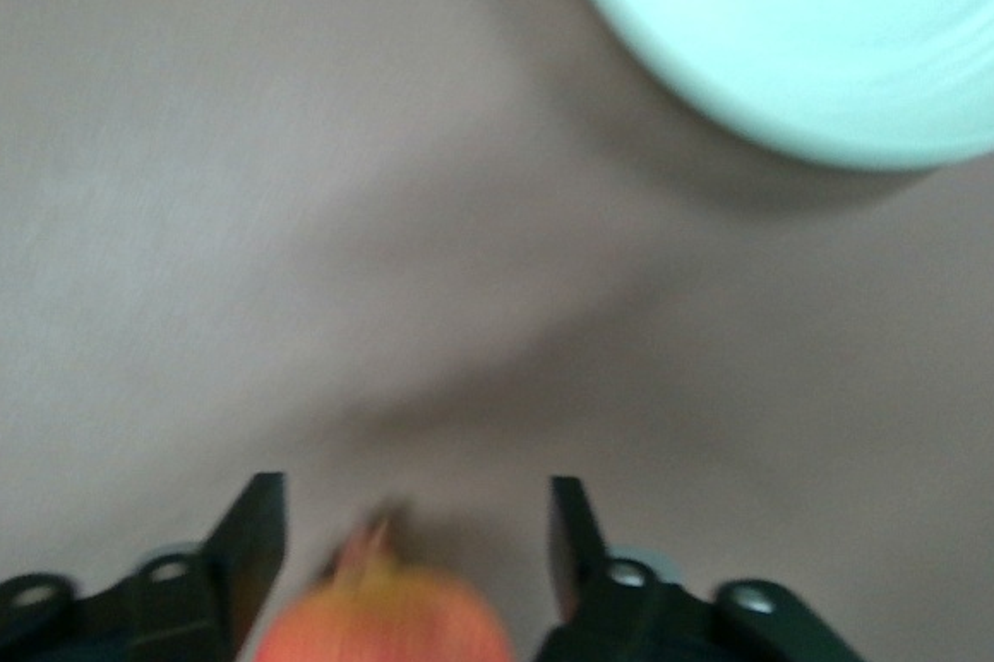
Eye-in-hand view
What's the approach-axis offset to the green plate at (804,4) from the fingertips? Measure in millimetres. 63 mm.
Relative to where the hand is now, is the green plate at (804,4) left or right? Right.
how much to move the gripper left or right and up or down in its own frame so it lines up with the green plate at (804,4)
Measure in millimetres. Right: 121 mm / up: 137 mm.
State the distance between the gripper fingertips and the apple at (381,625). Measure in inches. 1.1 in.
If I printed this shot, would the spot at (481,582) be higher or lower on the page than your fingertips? Lower.
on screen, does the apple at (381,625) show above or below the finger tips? Below.
